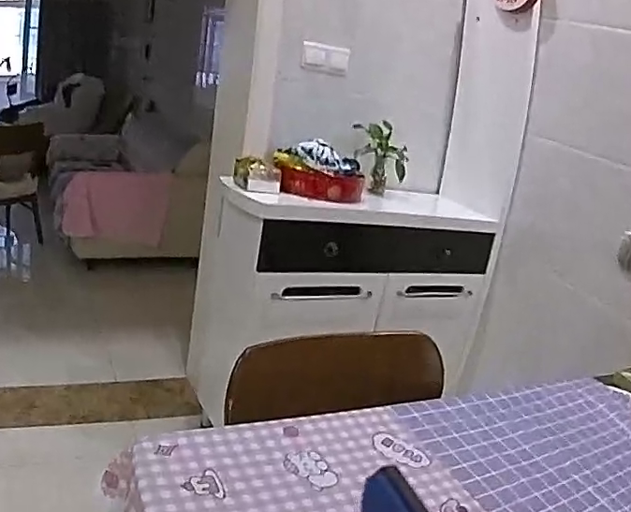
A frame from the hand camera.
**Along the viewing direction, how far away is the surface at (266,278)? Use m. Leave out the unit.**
1.55

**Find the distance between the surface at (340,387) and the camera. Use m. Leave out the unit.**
0.95

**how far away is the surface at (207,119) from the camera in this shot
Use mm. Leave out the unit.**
3611

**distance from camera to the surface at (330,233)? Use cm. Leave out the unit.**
159

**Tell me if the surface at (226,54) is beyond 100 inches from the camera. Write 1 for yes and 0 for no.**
0

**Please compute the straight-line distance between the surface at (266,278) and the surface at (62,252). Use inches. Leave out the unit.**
90

